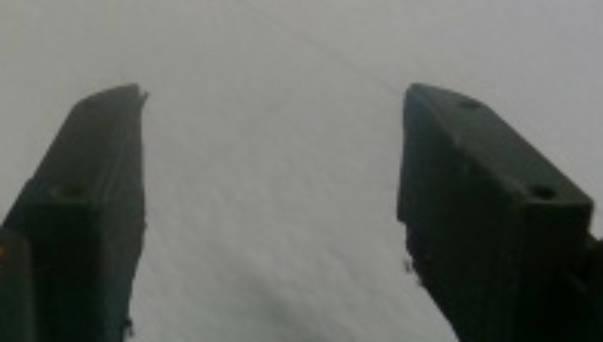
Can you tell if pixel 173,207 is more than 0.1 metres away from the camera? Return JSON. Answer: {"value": true}
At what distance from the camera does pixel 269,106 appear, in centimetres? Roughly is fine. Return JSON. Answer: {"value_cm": 17}
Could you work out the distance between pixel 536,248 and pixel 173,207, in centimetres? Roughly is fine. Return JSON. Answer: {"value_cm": 9}
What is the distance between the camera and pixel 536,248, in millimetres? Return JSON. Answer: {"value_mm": 74}
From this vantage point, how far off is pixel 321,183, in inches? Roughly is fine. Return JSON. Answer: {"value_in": 6}
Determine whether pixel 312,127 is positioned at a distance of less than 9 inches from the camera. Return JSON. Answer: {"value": true}
